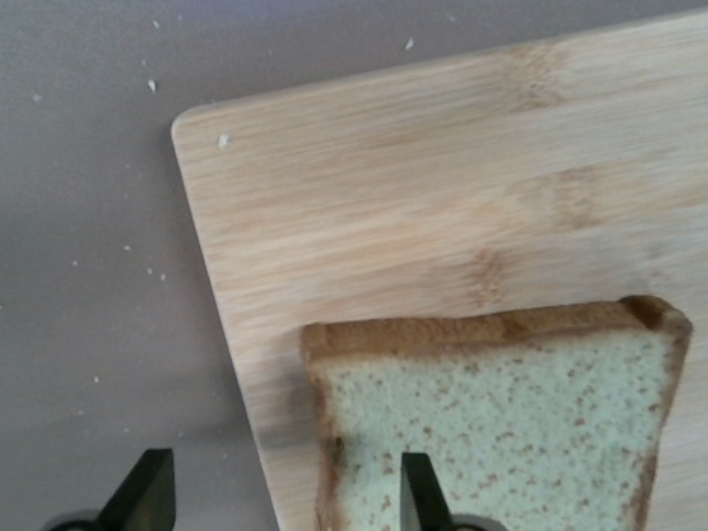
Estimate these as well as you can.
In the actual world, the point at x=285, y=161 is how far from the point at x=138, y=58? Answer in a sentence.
Measured point to point, the point at x=285, y=161 and the point at x=138, y=58 are 0.050 meters apart.
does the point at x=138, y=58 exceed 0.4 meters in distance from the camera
Nope.
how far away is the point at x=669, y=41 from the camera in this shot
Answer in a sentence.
Seen from the camera, the point at x=669, y=41 lies at a depth of 0.165 meters.
